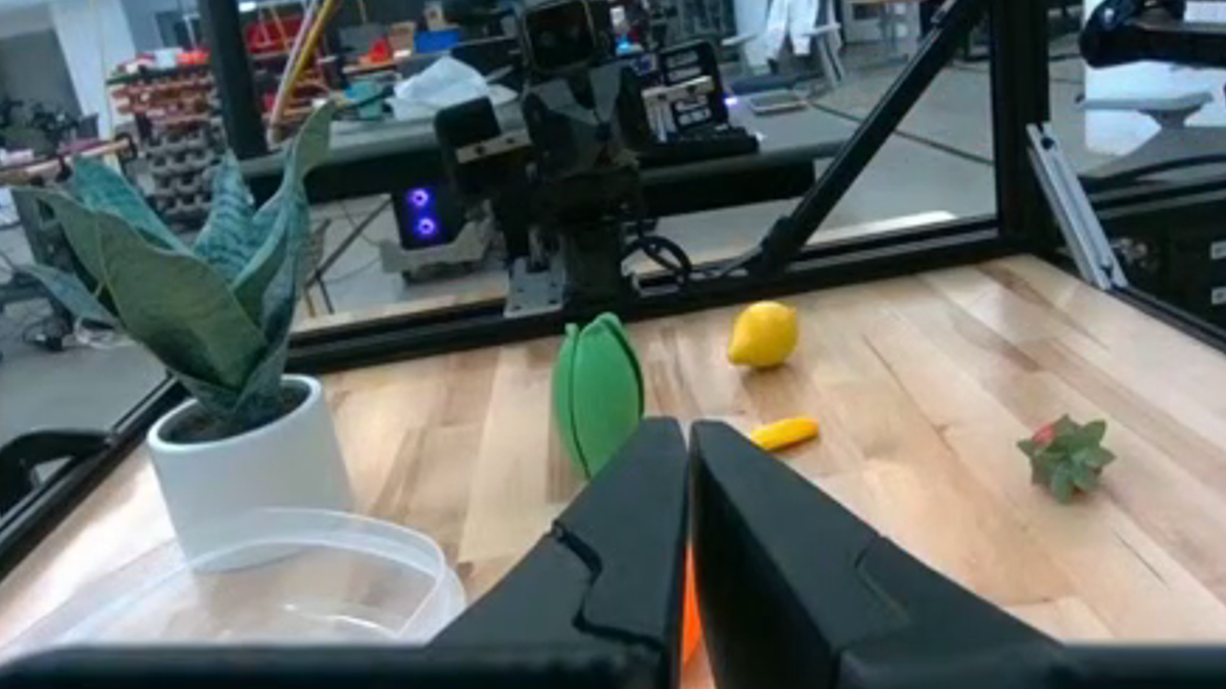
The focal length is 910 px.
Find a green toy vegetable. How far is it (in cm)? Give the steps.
Location: (1064, 448)
Edge pixels: (1033, 475), (1101, 442)
Span in pixels = √((1101 − 1033)² + (475 − 442)²) = 76 px
Real span ≈ 3.4 cm
Distance = focal length × real span ÷ span in pixels = 910 × 3.4 ÷ 76 = 40.7 cm
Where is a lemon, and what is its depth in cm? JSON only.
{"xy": [766, 333], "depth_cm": 58.5}
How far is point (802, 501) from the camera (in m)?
0.08
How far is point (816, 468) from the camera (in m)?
0.47
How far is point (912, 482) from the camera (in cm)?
43.6
